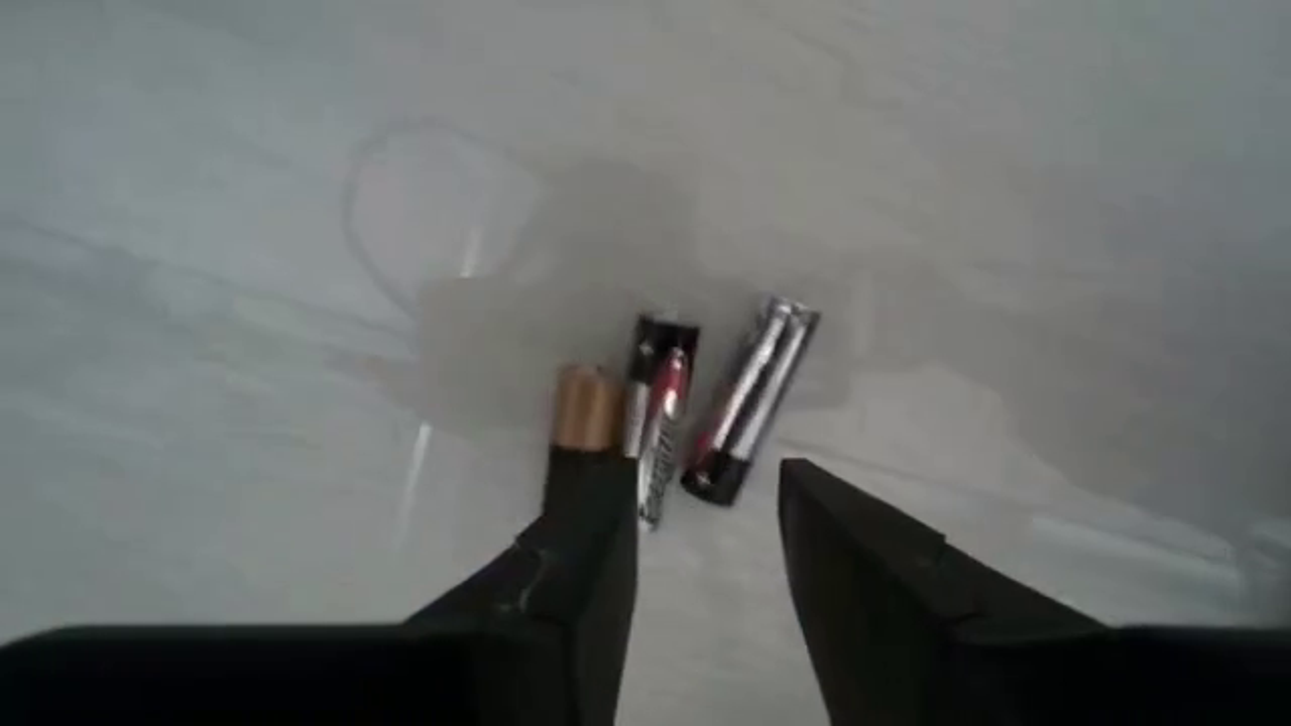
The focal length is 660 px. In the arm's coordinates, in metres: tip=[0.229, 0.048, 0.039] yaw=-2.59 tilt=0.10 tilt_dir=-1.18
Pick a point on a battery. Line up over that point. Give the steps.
Battery: pixel (759, 376)
Going straight down, the gripper lands at: (695, 399)
Offset right in the picture ≈ 0.014 m
Offset up in the picture ≈ 0.006 m
Picture right, in the arm's axes = (cos(yaw), sin(yaw)) = (cos(-2.59), sin(-2.59)) = (-0.852, -0.524)
Picture up, in the arm's axes = (-sin(yaw), cos(yaw)) = (0.524, -0.852)
Move = offset right × picture right + offset up × picture up = 0.014 × (-0.852, -0.524) + 0.006 × (0.524, -0.852) = (-0.009, -0.012) m
New position = tip + move = (0.229, 0.048) + (-0.009, -0.012) = (0.220, 0.036) m
Length of the move = √((-0.009)² + (-0.012)²) = 0.015 m
Lined up already (within 0.02 m)? 0.015 < 0.02, so yes
